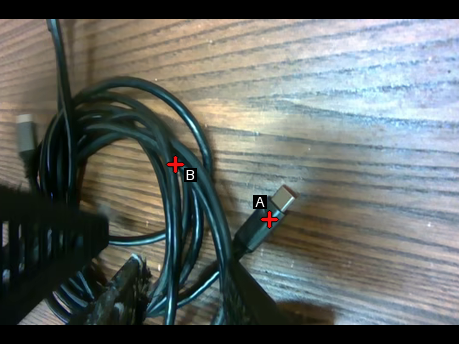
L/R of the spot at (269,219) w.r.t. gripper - right
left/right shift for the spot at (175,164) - left 0.006 m
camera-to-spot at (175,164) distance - 0.120 m
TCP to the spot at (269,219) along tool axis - 0.024 m
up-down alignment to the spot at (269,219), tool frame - up 0.006 m
